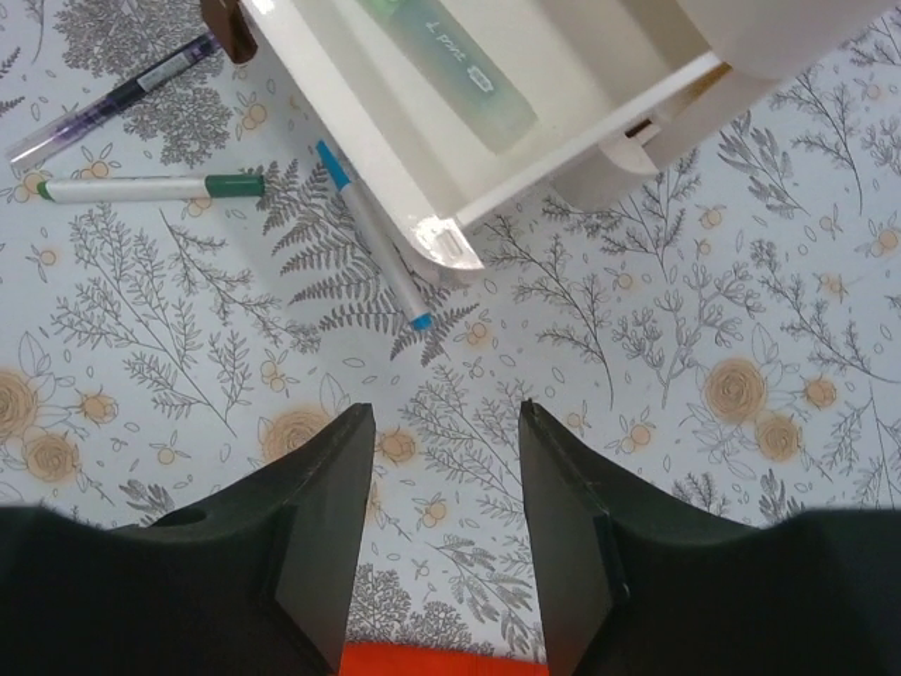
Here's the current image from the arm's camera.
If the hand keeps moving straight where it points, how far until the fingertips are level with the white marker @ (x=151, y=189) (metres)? 0.184 metres
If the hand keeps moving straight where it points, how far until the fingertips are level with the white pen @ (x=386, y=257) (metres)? 0.161 metres
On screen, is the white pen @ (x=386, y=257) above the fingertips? yes
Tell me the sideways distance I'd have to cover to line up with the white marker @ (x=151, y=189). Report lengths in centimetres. 16.9 centimetres to the left
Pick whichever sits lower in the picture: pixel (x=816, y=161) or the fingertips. the fingertips
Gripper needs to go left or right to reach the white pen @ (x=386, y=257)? left
